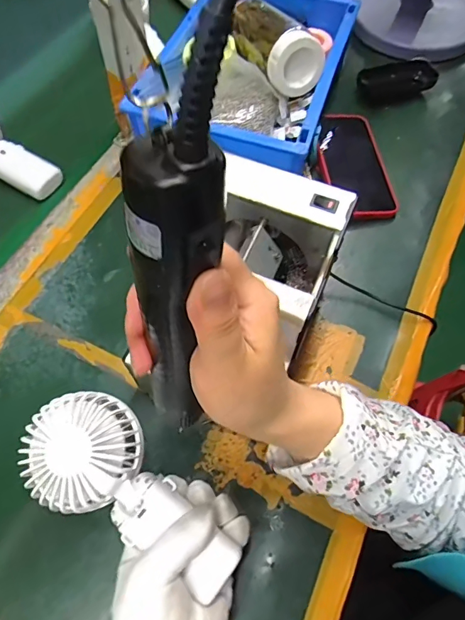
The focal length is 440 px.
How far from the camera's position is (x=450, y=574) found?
29.2 cm

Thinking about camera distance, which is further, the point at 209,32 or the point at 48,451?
the point at 48,451

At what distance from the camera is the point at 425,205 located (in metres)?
0.524

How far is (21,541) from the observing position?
357 millimetres

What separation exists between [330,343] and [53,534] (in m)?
0.301

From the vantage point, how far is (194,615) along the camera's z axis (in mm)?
287

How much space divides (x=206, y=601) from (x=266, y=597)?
2.59 inches

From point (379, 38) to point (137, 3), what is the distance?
1.306ft

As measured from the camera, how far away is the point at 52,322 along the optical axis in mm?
448

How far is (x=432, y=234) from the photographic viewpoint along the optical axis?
50.8cm

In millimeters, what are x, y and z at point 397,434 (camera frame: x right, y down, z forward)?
(111, 83, 293)

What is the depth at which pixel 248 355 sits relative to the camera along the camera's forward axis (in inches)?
8.20

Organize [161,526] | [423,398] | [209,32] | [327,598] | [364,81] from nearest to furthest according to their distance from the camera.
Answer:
[209,32], [161,526], [327,598], [364,81], [423,398]

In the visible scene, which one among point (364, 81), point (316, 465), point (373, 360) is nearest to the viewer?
point (316, 465)

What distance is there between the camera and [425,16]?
0.667 meters

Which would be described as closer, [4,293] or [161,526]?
[161,526]

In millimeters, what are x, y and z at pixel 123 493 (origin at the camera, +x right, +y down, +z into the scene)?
(-81, 136, 324)

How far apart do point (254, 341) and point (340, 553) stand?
0.806 ft

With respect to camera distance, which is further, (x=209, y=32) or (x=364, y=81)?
(x=364, y=81)

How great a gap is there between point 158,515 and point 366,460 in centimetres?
15.2

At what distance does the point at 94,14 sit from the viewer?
45.5 cm

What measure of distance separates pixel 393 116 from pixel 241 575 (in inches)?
22.38

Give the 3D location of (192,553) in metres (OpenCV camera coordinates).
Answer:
(-0.026, 0.160, 0.288)
